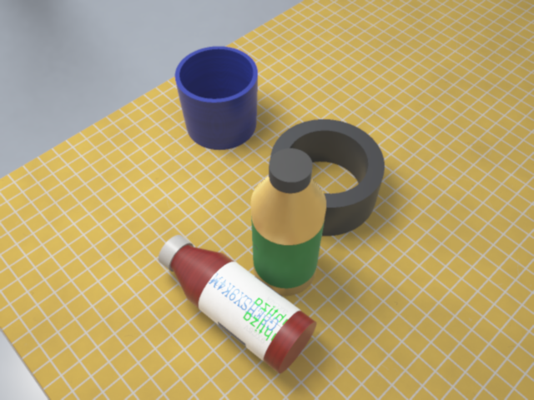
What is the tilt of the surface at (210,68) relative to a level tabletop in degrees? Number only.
88
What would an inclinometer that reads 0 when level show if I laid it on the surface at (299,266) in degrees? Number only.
90
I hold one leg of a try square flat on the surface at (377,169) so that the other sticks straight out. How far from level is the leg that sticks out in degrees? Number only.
90
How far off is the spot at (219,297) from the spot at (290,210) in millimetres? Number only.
98
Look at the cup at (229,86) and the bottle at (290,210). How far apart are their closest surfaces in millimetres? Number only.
121
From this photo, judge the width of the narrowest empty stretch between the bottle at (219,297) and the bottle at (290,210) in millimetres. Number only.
7
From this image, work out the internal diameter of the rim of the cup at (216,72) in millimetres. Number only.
73
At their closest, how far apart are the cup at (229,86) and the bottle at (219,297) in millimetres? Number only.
124
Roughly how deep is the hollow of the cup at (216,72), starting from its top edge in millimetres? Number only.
70
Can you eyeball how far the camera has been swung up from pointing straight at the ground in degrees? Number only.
35
